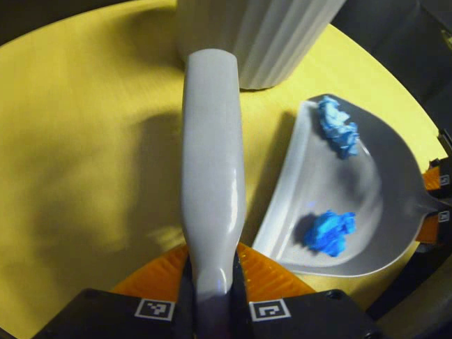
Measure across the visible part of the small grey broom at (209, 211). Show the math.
Physical span: about 3.2 cm
Opposite edges: (182, 211), (244, 211)
Span in pixels = 244 - 182 = 62 px
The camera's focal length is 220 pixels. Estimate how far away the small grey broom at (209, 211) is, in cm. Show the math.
Distance = focal length * physical span / span in pixels = 220 * 3.2 / 62 = 11.4 cm
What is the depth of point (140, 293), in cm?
7.6
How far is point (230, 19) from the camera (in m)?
0.184
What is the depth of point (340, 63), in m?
0.353
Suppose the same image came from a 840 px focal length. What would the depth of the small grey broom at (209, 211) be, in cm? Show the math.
Distance = focal length * physical span / span in pixels = 840 * 3.2 / 62 = 43.4 cm
